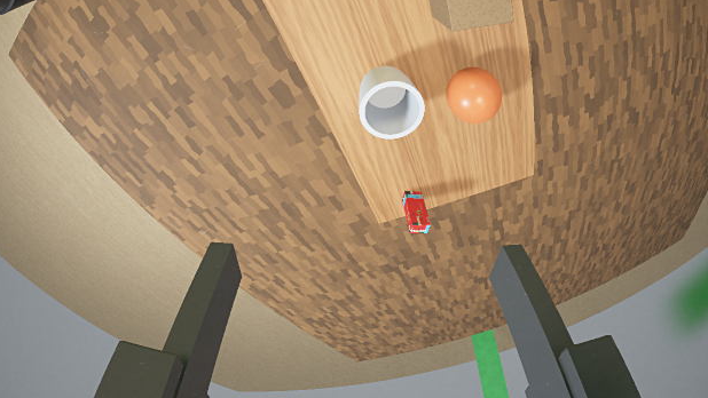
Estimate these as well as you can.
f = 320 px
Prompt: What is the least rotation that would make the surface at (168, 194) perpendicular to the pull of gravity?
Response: About 0 deg

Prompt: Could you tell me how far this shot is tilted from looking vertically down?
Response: About 44 deg

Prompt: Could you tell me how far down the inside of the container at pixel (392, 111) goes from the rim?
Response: About 4.7 centimeters

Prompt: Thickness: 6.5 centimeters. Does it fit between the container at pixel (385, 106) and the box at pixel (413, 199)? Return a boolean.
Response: True

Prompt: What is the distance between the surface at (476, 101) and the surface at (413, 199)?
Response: About 16.6 centimeters

